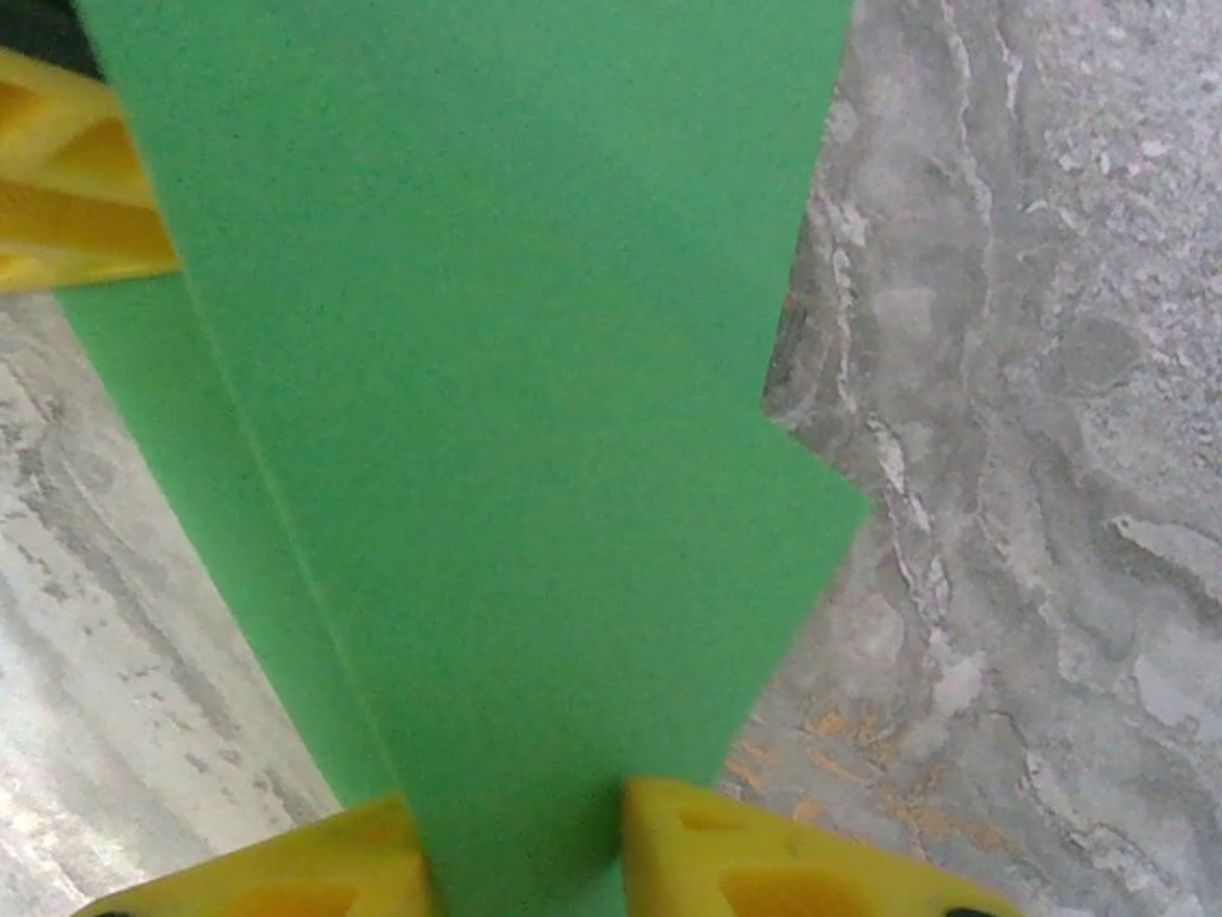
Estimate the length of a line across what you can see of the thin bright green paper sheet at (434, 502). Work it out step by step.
Actual size ≈ 9.1 cm
Opposite edges: (174, 502), (861, 502)
Size in the image = 861 - 174 = 687 px
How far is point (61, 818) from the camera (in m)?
0.104
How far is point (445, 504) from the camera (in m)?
0.081
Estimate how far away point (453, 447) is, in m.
0.082
